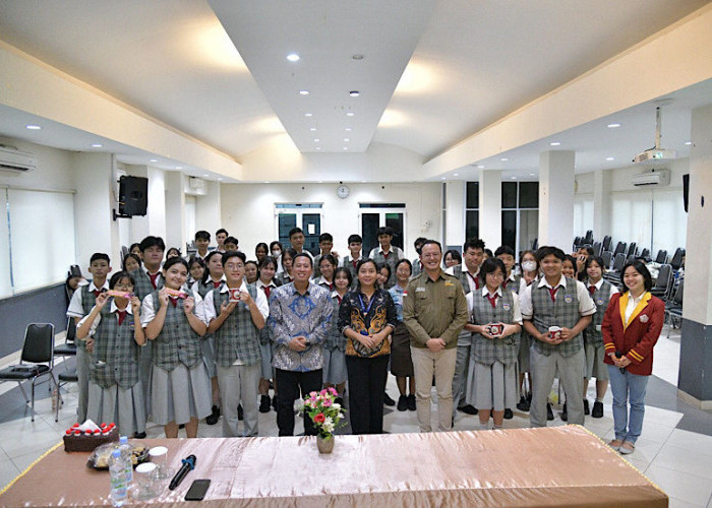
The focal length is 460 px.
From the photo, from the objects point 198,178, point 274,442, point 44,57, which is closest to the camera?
point 274,442

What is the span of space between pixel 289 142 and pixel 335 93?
7.75 metres

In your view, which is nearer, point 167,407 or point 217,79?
point 167,407

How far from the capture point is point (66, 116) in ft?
17.4

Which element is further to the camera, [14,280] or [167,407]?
[14,280]

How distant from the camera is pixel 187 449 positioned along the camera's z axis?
8.00ft

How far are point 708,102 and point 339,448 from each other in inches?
184

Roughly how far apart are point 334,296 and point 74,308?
85.9 inches

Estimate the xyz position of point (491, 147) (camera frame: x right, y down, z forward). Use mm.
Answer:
(2520, -1972, 8586)

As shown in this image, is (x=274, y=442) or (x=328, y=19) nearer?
(x=274, y=442)

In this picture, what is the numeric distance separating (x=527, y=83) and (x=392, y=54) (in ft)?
8.74

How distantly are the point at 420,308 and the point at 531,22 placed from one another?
11.7ft

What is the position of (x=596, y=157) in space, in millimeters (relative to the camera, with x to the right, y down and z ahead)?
(5069, -2025, 9750)

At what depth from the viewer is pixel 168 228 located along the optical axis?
37.1ft

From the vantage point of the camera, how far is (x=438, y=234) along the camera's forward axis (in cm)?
1565

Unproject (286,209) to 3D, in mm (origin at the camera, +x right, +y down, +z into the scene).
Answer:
(-2357, -1497, 15656)

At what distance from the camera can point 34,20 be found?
14.9 ft

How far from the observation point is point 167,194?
11359mm

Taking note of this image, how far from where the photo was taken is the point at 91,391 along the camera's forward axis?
3.40 metres

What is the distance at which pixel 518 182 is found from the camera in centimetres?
1531

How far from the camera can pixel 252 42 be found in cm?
470

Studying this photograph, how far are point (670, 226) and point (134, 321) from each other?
39.8ft

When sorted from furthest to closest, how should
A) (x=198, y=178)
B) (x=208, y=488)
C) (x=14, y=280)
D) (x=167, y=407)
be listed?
(x=198, y=178) > (x=14, y=280) > (x=167, y=407) > (x=208, y=488)
